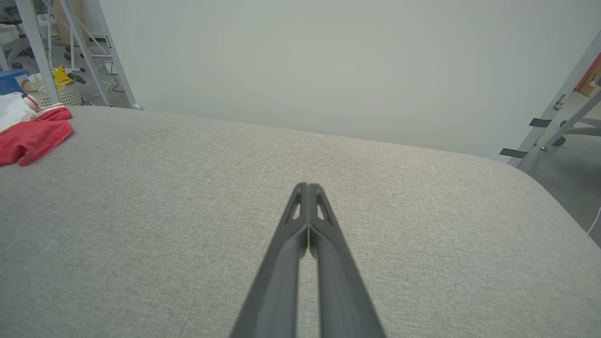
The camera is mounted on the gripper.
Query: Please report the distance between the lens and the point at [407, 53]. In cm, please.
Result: 51.4 cm
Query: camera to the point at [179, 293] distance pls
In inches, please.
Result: 7.9 in
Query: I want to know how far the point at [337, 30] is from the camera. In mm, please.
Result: 517 mm
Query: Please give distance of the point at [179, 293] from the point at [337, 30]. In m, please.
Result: 0.562 m
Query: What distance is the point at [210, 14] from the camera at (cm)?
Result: 55.4 cm
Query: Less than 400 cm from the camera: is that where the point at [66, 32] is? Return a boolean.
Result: true
